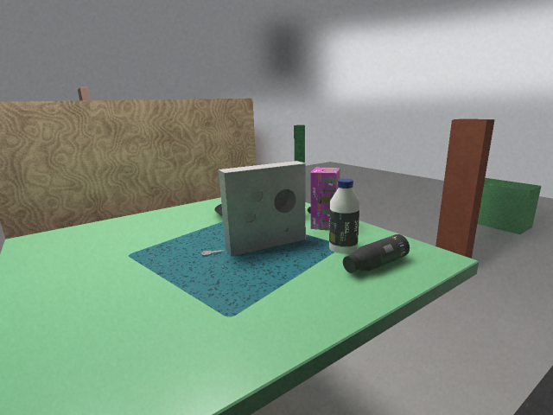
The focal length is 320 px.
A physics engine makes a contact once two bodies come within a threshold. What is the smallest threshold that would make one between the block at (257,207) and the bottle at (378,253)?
0.150 metres

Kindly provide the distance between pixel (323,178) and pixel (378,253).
0.238 metres

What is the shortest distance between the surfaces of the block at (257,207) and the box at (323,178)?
0.045 metres

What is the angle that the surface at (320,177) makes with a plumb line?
0°

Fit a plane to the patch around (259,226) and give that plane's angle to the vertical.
0°

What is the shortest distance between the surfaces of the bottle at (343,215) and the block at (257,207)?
0.060 metres

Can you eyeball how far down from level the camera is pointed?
17°

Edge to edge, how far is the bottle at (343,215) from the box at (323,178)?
0.065 metres

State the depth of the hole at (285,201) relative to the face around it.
0.035 metres

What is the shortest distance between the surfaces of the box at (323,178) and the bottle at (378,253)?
0.149 metres

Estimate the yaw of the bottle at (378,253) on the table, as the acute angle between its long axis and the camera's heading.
58°

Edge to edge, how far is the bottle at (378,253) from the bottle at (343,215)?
0.040 metres

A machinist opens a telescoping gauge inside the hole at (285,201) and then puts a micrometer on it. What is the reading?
0.052 metres

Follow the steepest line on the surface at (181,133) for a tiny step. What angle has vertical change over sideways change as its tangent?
90°

